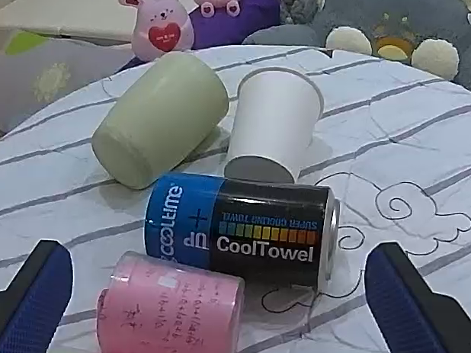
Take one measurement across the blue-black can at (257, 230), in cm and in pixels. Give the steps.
True size ≈ 11.0 cm
Edges: (146, 219), (335, 239)
Size in the image = √((335 − 146)² + (239 − 219)²) = 190 px
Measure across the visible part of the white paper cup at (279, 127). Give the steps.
True size ≈ 5.9 cm
Edges: (234, 119), (312, 133)
Size in the image = √((312 − 234)² + (133 − 119)²) = 79 px
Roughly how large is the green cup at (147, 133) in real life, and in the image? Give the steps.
True size ≈ 11.8 cm
Edges: (109, 173), (210, 68)
Size in the image = √((210 − 109)² + (173 − 68)²) = 146 px
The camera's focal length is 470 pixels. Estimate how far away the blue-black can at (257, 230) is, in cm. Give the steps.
Depth = focal length × true size ÷ size in the image = 470 × 11.0 ÷ 190 = 27.2 cm
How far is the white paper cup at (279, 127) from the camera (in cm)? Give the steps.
Depth = focal length × true size ÷ size in the image = 470 × 5.9 ÷ 79 = 35.1 cm
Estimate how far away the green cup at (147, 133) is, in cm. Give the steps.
Depth = focal length × true size ÷ size in the image = 470 × 11.8 ÷ 146 = 38.0 cm
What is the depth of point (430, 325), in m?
0.078
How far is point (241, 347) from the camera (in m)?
0.252
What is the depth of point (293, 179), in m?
0.321
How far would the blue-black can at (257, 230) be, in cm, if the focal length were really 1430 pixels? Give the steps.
Depth = focal length × true size ÷ size in the image = 1430 × 11.0 ÷ 190 = 82.8 cm
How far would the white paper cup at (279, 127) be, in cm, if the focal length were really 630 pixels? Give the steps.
Depth = focal length × true size ÷ size in the image = 630 × 5.9 ÷ 79 = 47.1 cm
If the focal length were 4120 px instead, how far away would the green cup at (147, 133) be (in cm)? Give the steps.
Depth = focal length × true size ÷ size in the image = 4120 × 11.8 ÷ 146 = 333.0 cm
